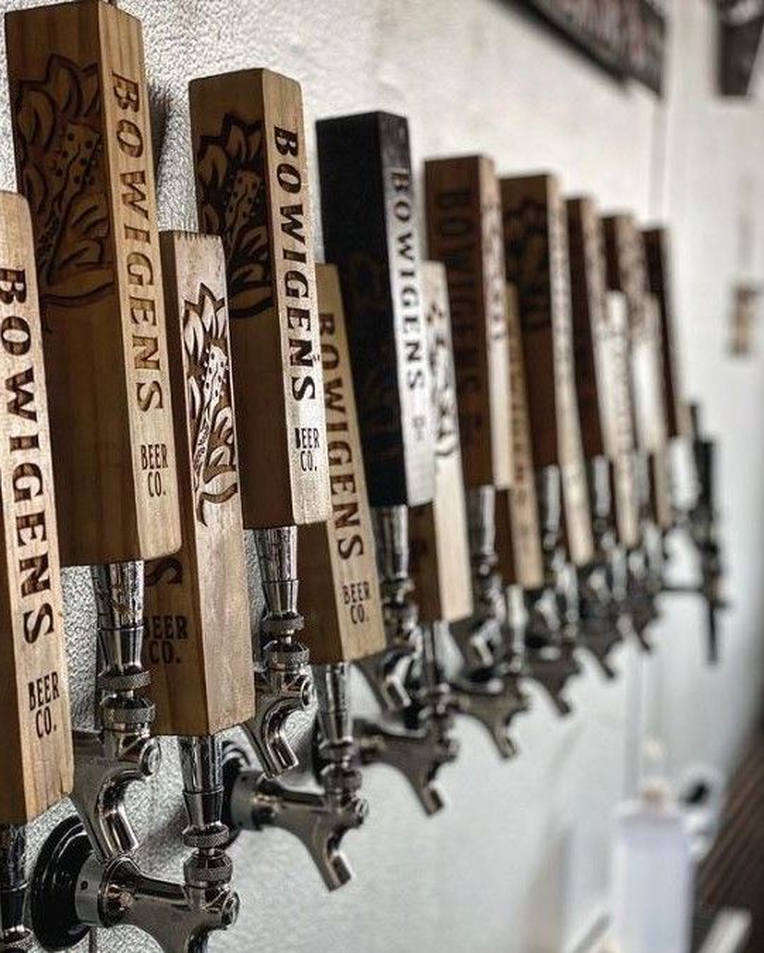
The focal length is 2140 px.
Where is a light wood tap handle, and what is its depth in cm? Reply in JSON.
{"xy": [208, 511], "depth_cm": 86.3}
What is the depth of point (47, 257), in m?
0.81
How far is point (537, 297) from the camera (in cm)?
128.7
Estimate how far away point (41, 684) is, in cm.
76.5
